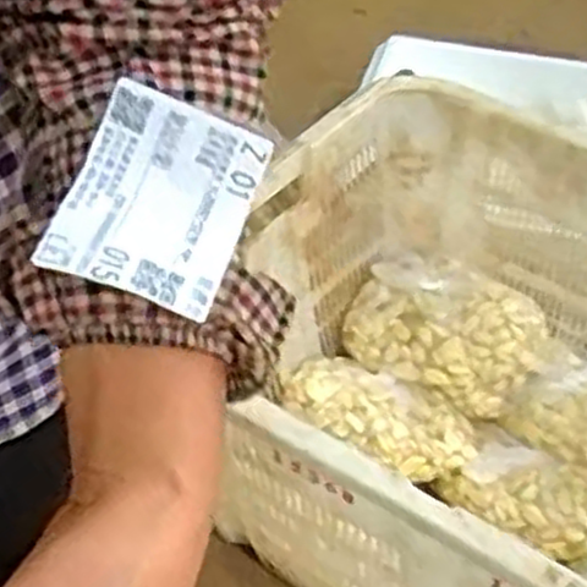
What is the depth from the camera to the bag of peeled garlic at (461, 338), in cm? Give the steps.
Edges: (360, 285), (538, 373)
True size parallel to the image plane ≈ 23.6 cm
Apparent size = √((538 − 360)² + (373 − 285)²) = 199 px
Focal length ≈ 920 px
Distance from the camera = focal length × true size / apparent size = 920 × 23.6 / 199 = 109.1 cm
